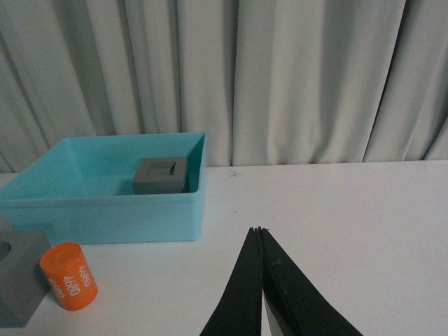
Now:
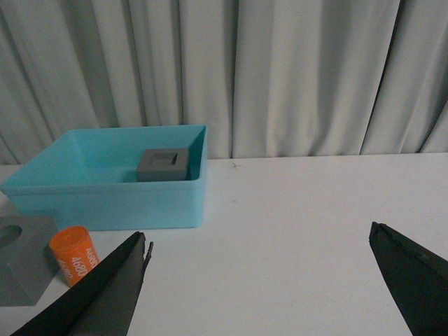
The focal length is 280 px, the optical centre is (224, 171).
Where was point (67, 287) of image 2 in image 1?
[59, 307]
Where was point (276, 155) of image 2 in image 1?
[277, 162]
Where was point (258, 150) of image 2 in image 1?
[259, 158]
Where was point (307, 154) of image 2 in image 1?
[309, 161]
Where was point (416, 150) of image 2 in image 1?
[421, 157]
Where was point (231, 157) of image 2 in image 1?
[231, 164]
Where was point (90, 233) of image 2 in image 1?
[84, 249]
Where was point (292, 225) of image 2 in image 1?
[295, 237]
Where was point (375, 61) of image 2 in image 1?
[379, 66]
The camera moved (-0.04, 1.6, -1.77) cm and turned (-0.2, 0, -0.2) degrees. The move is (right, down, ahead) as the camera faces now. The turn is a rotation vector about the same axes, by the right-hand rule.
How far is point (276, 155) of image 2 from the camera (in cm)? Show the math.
Match in image 1: (277, 162)
Lens distortion: small
Without the rotation = (277, 162) rotated by (0.2, 0, 0.2) degrees = (277, 161)
Disparity in y = 161 - 155 = 6 px, too small to triangulate
Depth ~ 70.8 cm
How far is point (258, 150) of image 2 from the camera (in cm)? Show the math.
Match in image 1: (259, 158)
Lens distortion: small
Without the rotation = (259, 158) rotated by (0.2, 0, 0.2) degrees = (259, 157)
Disparity in y = 157 - 150 = 7 px, too small to triangulate
Depth ~ 69.0 cm
